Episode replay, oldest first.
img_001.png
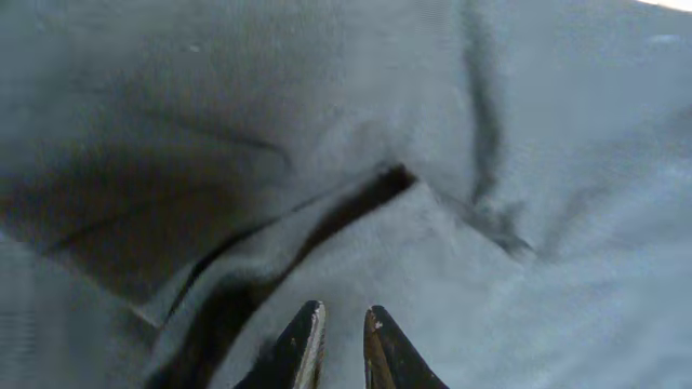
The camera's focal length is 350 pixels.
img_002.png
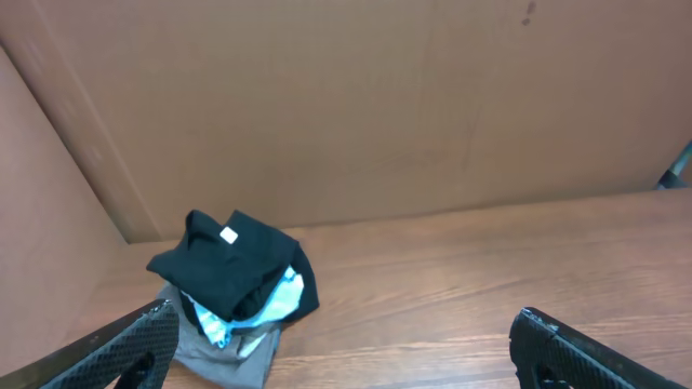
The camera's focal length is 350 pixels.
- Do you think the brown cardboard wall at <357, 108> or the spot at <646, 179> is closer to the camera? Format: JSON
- {"estimate": "brown cardboard wall at <357, 108>"}
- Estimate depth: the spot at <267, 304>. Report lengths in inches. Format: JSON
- {"estimate_in": 25.9}
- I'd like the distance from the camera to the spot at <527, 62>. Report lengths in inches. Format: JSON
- {"estimate_in": 28.2}
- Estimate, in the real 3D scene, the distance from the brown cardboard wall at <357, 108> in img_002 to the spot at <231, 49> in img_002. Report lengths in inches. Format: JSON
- {"estimate_in": 10.6}
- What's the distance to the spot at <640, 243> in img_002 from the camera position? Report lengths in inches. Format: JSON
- {"estimate_in": 33.4}
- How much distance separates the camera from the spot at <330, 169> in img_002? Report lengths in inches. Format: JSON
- {"estimate_in": 33.3}
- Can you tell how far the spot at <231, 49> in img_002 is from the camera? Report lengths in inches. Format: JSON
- {"estimate_in": 25.4}
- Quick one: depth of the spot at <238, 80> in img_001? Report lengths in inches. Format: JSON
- {"estimate_in": 5.5}
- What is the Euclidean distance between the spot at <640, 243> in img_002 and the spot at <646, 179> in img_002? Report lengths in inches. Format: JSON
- {"estimate_in": 10.0}
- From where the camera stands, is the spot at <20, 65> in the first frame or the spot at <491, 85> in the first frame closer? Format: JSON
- {"estimate": "spot at <20, 65> in the first frame"}
